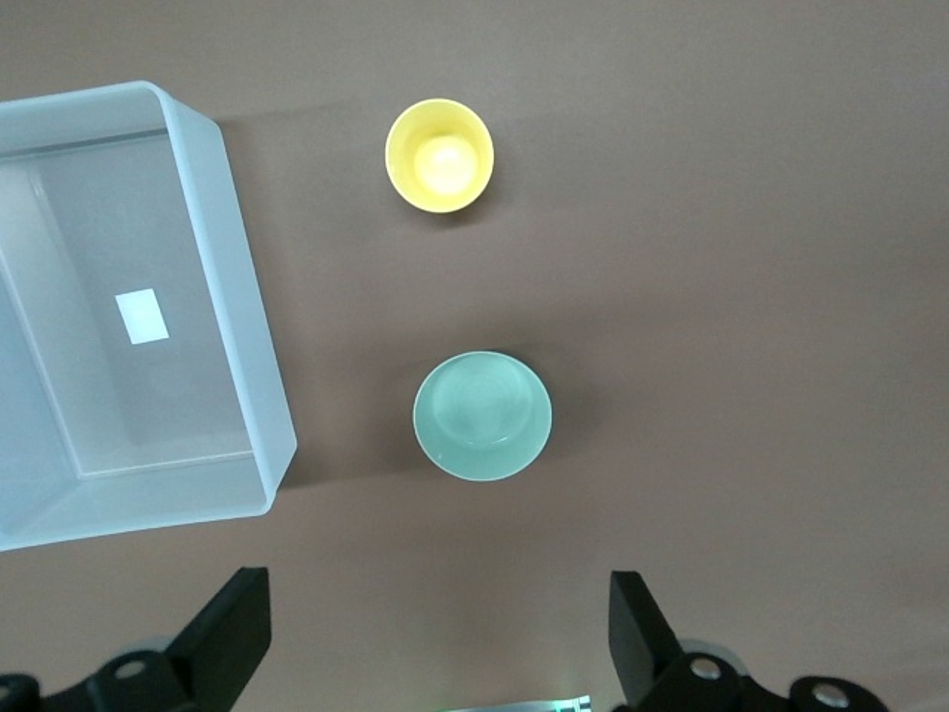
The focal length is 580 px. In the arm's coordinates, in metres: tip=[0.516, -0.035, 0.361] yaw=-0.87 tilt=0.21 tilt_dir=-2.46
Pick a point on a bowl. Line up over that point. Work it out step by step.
Bowl: at (482, 414)
Going straight down, the gripper lands at: (468, 312)
Gap right in the image ≈ 0.011 m
Gap up in the image ≈ -0.098 m
Image right, in the arm's axes = (cos(yaw), sin(yaw)) = (cos(-0.87), sin(-0.87)) = (0.645, -0.764)
Image up, in the arm's axes = (-sin(yaw), cos(yaw)) = (0.764, 0.645)
Move = gap right * image right + gap up * image up = 0.011 * (0.645, -0.764) + (-0.098) * (0.764, 0.645) = (-0.068, -0.072) m
Target = tip + move = (0.516, -0.035) + (-0.068, -0.072) = (0.448, -0.107) m
Length of the move = sqrt((-0.068)^2 + (-0.072)^2) = 0.099 m
Already lined up (within 0.02 m)? 0.099 >= 0.02, so no
